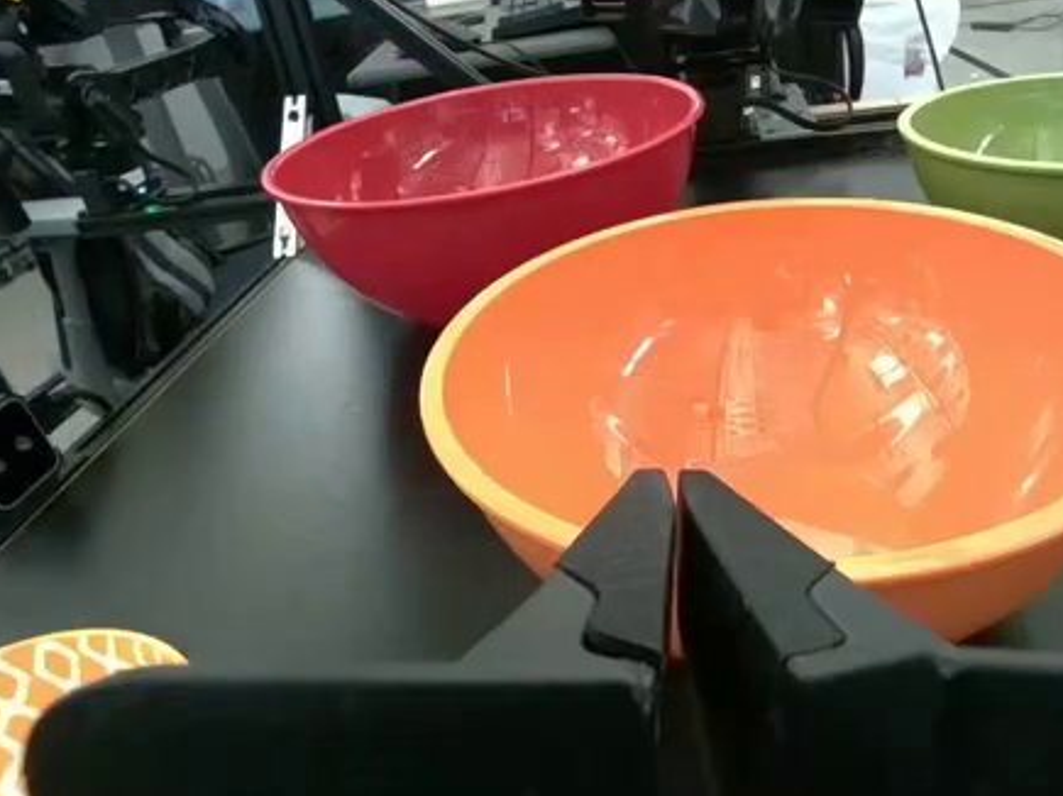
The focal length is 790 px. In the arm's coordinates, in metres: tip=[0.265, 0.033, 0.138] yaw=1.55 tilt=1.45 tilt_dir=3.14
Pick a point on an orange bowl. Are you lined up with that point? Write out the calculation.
Orange bowl: at (824, 391)
Going straight down, the gripper lands: below the picture
Offset right in the picture ≈ 0.069 m
Offset up in the picture ≈ 0.174 m
Picture right, in the arm's axes = (cos(yaw), sin(yaw)) = (cos(1.55), sin(1.55)) = (0.021, 1.000)
Picture up, in the arm's axes = (-sin(yaw), cos(yaw)) = (-1.000, 0.021)
Move = offset right · picture right + offset up · picture up = 0.069 · (0.021, 1.000) + 0.174 · (-1.000, 0.021) = (-0.173, 0.073) m
New position = tip + move = (0.265, 0.033) + (-0.173, 0.073) = (0.092, 0.106) m
Length of the move = √((-0.173)² + 0.073²) = 0.188 m
Lined up (within 0.02 m)? 0.188 ≥ 0.02, so no
